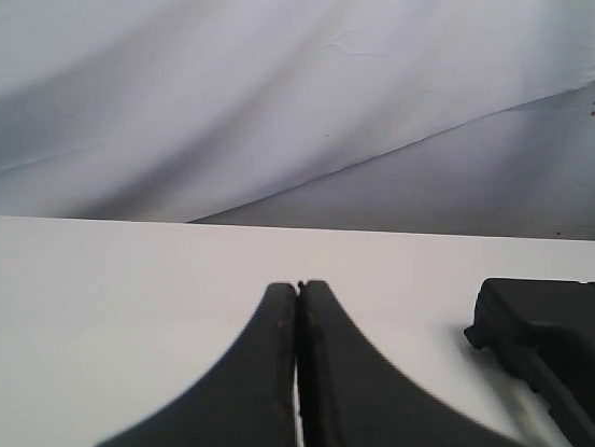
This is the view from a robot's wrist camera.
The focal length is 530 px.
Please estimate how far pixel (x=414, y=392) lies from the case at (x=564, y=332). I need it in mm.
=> Roughly 428mm.
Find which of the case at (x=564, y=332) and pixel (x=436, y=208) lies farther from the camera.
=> Pixel (x=436, y=208).
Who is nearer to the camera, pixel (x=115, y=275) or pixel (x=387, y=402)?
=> Pixel (x=387, y=402).
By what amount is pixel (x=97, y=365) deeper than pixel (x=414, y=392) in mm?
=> Roughly 363mm.
